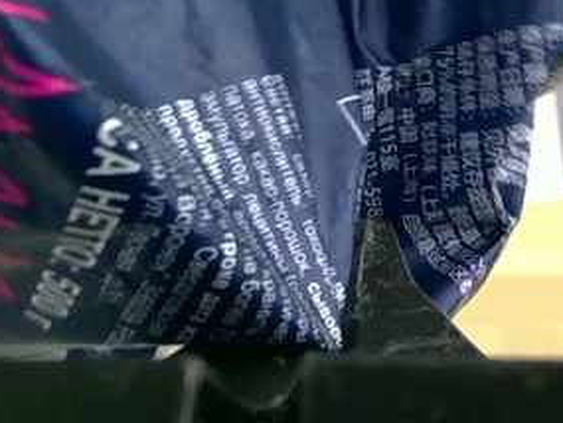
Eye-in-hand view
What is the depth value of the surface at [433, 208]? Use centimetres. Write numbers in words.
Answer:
fourteen centimetres
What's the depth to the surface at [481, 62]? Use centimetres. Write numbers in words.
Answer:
thirteen centimetres
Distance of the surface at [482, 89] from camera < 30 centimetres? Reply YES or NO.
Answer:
YES
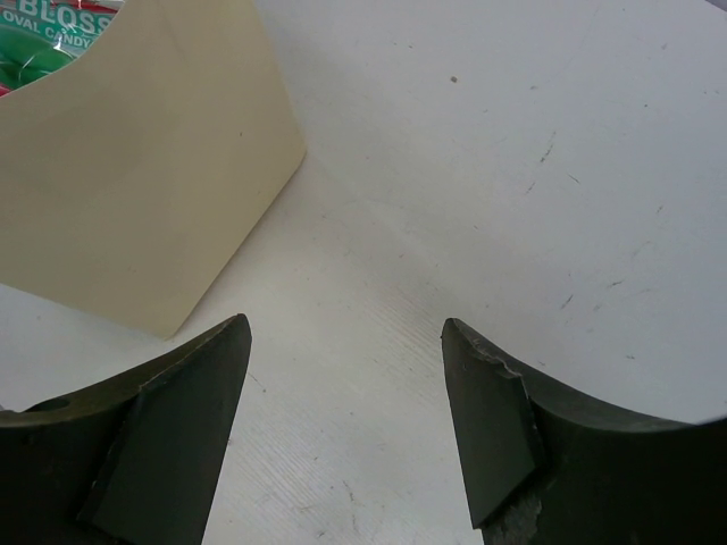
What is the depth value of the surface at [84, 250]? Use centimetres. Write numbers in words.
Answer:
twenty-two centimetres
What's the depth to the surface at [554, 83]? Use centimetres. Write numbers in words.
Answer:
forty-one centimetres
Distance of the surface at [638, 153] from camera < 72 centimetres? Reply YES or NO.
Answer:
YES
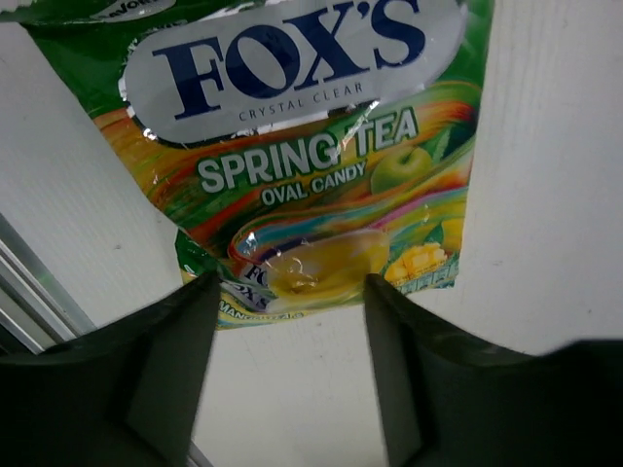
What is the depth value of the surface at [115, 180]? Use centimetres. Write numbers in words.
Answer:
seventeen centimetres
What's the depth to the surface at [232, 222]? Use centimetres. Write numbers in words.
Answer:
thirteen centimetres
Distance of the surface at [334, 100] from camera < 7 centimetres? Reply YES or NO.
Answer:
NO
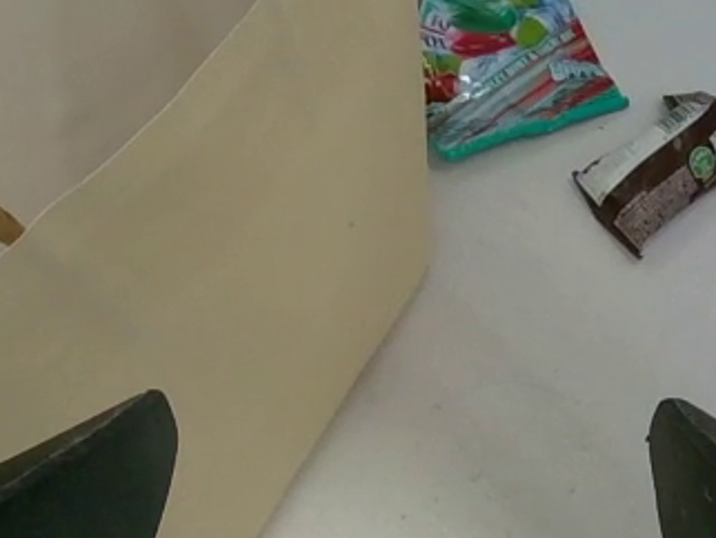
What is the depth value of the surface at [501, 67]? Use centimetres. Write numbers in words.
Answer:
forty-nine centimetres
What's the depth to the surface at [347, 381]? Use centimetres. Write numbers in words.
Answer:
forty-one centimetres
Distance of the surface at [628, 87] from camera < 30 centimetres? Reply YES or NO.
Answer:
NO
